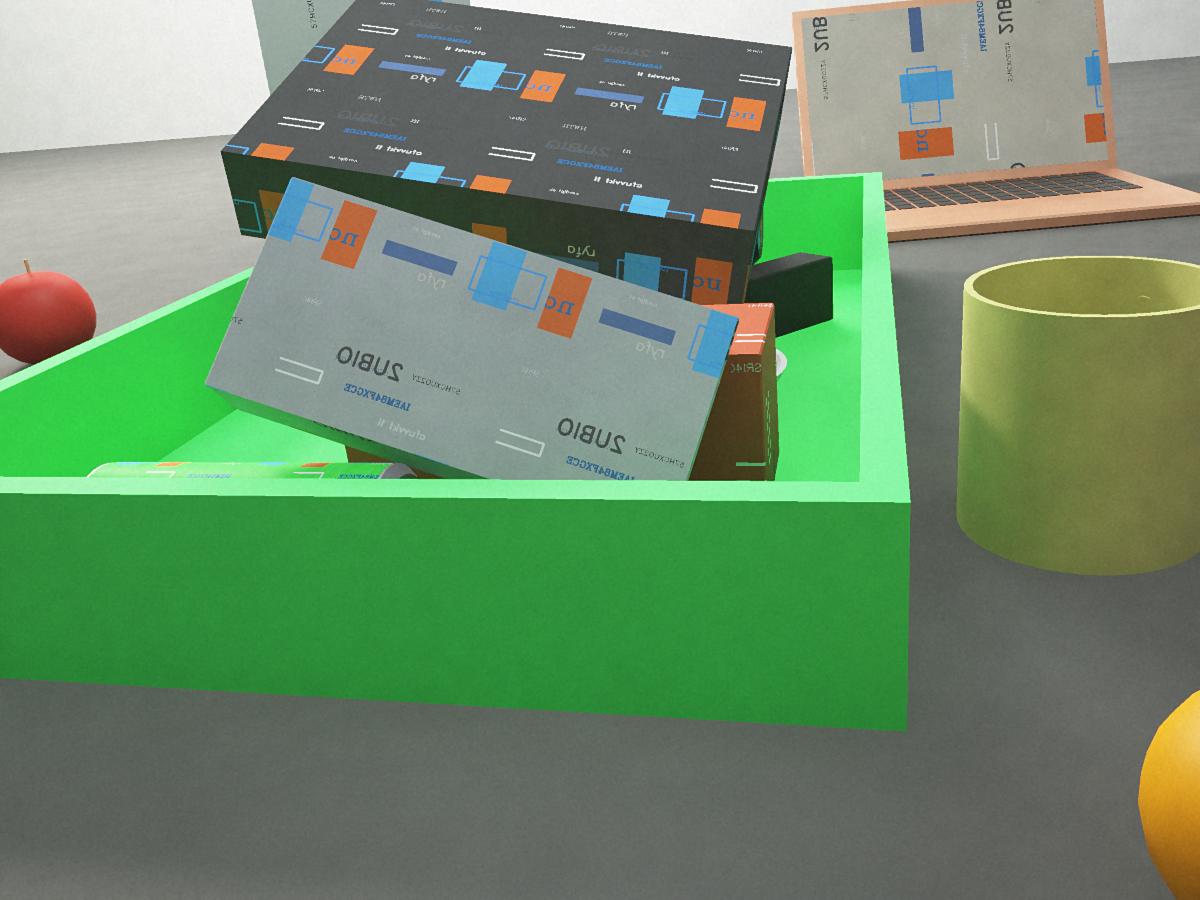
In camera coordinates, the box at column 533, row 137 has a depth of 61.0 centimetres.
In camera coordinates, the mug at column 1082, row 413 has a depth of 37.3 centimetres.
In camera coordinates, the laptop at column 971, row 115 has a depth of 112.6 centimetres.
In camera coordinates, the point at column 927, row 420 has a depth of 54.9 centimetres.
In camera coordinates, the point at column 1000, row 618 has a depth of 37.3 centimetres.
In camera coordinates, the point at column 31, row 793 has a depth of 33.2 centimetres.
